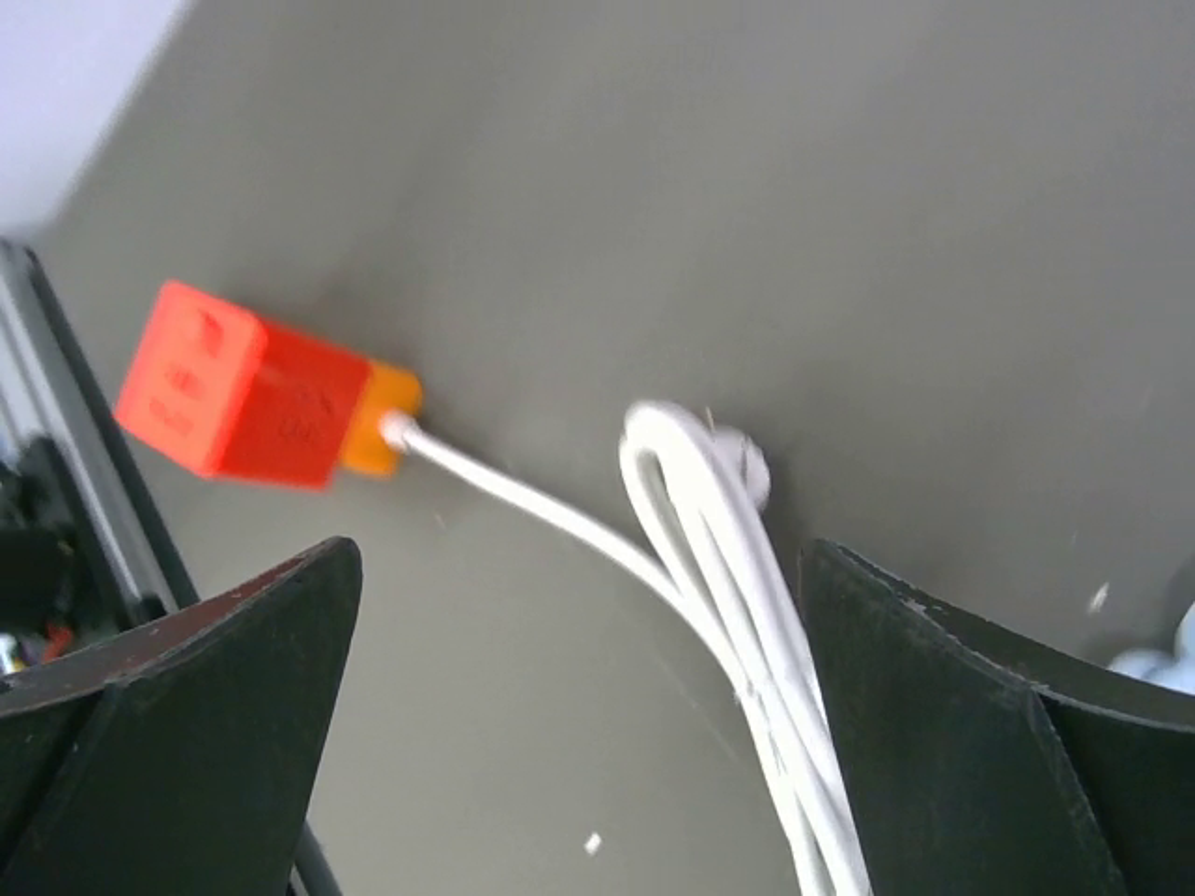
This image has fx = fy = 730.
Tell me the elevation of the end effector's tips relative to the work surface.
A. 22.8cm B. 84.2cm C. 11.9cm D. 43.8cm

C.

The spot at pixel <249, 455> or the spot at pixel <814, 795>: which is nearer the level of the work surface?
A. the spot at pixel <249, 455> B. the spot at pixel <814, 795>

B.

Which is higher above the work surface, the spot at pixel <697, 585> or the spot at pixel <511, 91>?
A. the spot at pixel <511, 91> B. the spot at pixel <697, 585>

B.

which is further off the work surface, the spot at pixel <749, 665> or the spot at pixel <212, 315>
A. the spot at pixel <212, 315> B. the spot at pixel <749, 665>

A.

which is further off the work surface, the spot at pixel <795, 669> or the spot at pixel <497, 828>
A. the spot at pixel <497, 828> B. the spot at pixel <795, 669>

B.

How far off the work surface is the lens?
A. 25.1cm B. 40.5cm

A.

